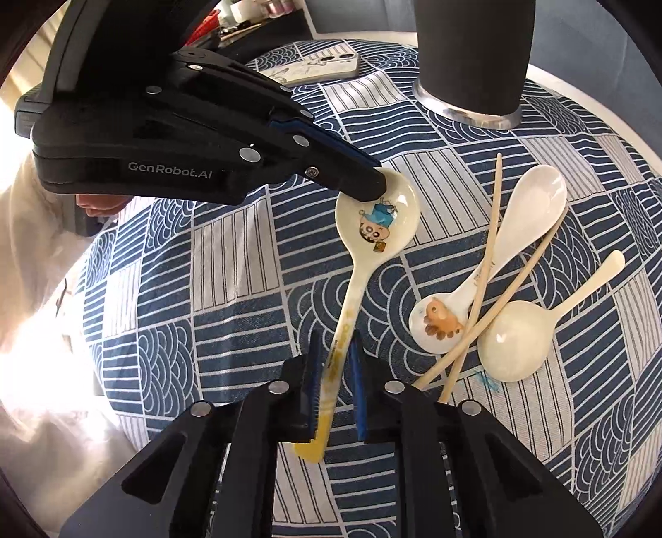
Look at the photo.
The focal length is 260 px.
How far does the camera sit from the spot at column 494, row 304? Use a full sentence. From the look of it, the spot at column 494, row 304 is 4.3 inches from the camera.
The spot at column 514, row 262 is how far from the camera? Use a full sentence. The camera is separated from the spot at column 514, row 262 by 4.8 inches.
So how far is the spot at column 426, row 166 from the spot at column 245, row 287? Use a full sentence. A string stretched from the spot at column 426, row 166 to the spot at column 245, row 287 would measure 5.9 inches.
